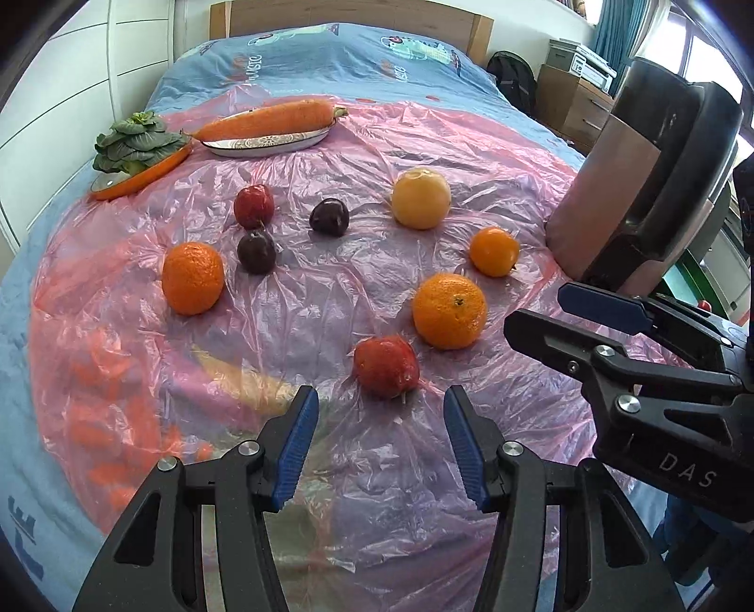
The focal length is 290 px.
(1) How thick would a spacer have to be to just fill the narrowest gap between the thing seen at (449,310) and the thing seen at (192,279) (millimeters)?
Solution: 111 millimetres
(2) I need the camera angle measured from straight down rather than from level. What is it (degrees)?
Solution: 37 degrees
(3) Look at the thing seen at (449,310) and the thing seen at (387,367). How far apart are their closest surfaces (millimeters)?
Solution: 18 millimetres
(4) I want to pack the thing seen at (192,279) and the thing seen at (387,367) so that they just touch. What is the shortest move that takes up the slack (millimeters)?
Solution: 87 millimetres
